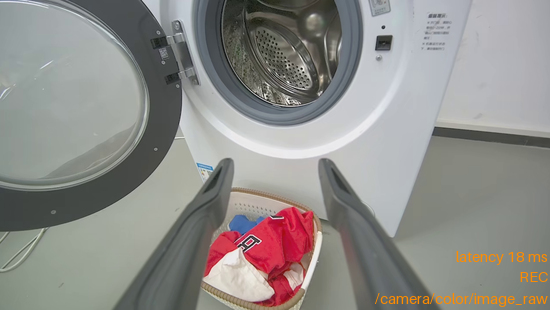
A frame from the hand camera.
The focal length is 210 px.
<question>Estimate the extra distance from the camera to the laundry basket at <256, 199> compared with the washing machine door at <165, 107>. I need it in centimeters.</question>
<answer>It's 8.5 centimeters farther away.</answer>
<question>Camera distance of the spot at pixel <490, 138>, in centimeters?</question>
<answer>I'd say 85.0 centimeters.</answer>
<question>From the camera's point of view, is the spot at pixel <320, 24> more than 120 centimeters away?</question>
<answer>No.</answer>
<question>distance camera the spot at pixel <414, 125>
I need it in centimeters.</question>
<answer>It's roughly 37.0 centimeters from the lens.</answer>
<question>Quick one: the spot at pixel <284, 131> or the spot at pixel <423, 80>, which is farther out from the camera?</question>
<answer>The spot at pixel <284, 131> is deeper.</answer>
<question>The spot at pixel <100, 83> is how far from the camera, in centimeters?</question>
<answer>It's roughly 39.3 centimeters from the lens.</answer>
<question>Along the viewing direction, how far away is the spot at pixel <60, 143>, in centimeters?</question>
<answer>It's about 38.4 centimeters away.</answer>
